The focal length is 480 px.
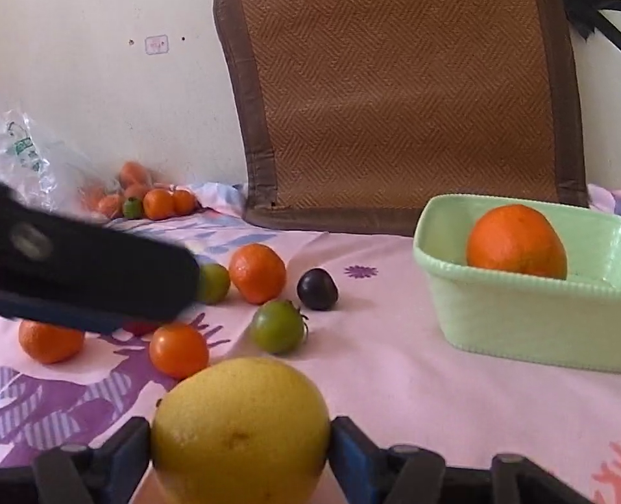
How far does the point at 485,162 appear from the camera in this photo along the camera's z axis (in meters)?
0.498

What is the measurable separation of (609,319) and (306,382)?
0.172 m

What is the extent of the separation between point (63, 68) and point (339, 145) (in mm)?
415

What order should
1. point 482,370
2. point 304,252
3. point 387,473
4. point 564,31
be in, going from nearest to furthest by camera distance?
point 387,473 → point 482,370 → point 304,252 → point 564,31

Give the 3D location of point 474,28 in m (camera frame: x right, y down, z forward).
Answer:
(0.178, -0.236, 0.453)

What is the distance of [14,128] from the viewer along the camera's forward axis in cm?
54.7

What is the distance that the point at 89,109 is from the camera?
24.36 inches

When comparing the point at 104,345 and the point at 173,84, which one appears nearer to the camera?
the point at 104,345

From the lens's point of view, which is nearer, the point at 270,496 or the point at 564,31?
the point at 270,496

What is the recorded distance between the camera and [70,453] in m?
0.082

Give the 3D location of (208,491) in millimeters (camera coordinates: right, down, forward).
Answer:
(-24, 59, 107)

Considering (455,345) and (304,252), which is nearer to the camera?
(455,345)

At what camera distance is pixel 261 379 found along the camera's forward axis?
0.122m

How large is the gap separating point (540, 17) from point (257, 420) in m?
0.499

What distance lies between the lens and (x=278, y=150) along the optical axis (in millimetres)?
564

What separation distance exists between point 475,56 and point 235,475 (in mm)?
482

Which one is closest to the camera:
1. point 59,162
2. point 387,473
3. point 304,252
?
point 387,473

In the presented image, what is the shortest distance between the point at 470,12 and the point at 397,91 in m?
0.123

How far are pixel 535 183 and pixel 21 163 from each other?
623mm

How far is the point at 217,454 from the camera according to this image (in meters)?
0.108

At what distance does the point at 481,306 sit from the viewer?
0.764 feet

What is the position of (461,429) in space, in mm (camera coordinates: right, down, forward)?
(69, 75, 196)

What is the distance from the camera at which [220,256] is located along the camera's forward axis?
0.409m
